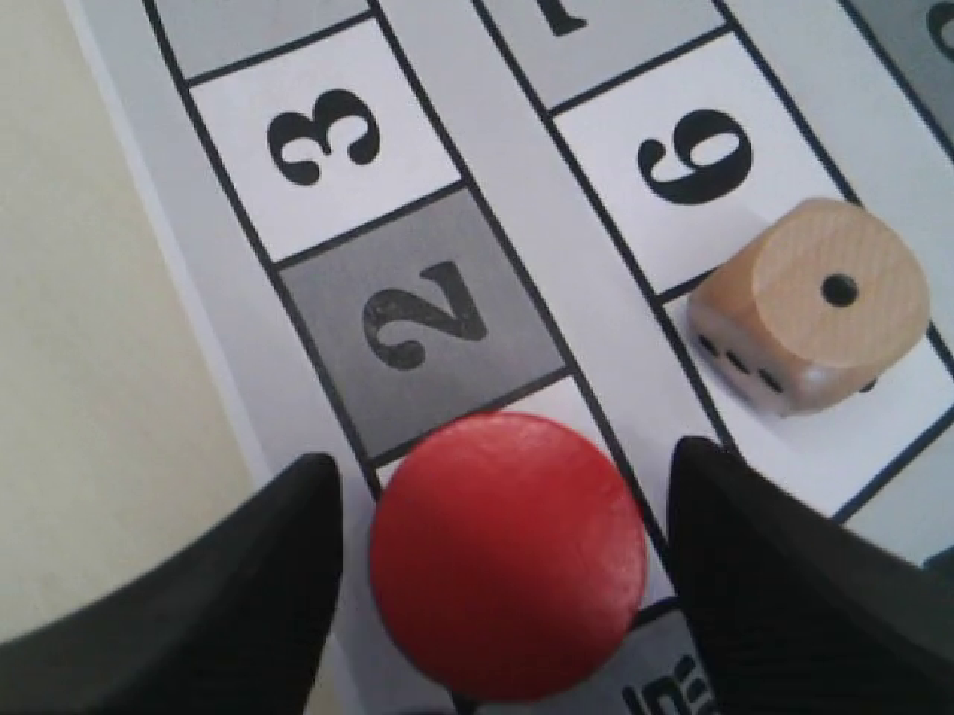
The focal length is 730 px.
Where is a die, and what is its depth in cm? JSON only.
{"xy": [820, 304], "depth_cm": 11.9}
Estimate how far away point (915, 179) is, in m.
0.153
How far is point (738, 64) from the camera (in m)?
0.160
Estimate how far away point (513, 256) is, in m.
0.155
